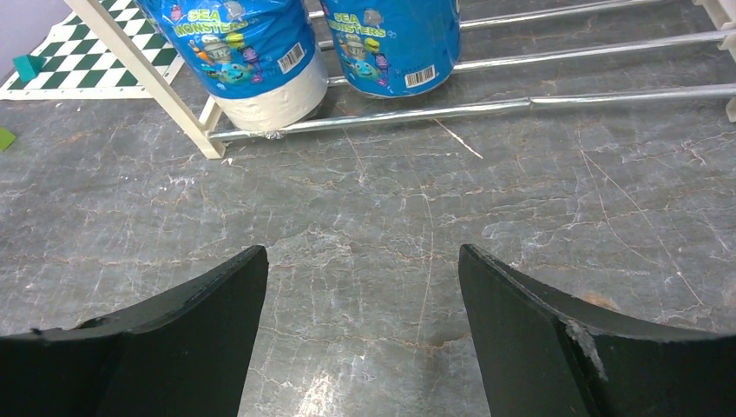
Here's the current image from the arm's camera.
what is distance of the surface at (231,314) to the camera 0.109 metres.
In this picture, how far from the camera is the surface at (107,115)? 0.469 metres.
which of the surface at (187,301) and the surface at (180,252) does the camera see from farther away The surface at (180,252).
